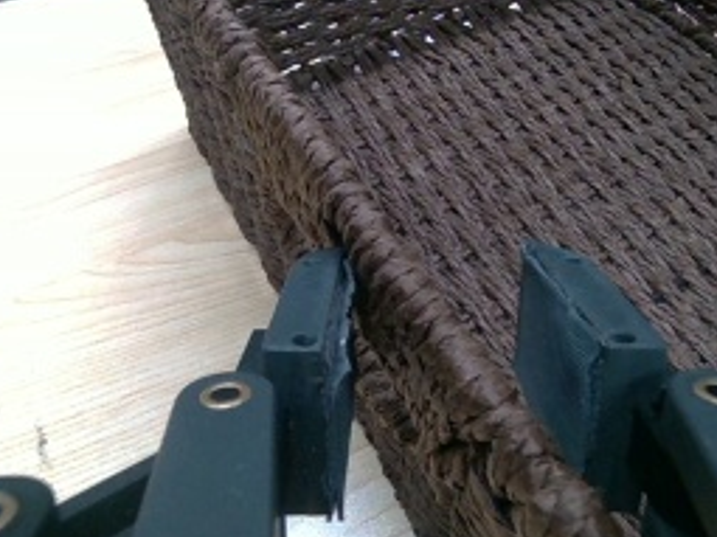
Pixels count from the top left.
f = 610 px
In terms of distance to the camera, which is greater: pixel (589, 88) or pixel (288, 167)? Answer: pixel (589, 88)
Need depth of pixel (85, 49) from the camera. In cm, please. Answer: 34.1
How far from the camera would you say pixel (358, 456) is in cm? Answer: 19.1
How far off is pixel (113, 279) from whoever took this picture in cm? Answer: 23.9
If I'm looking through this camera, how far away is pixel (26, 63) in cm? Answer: 33.4
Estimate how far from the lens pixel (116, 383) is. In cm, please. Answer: 21.1
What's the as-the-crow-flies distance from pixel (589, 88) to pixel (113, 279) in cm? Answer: 22.9
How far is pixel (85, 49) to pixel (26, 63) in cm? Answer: 3.1
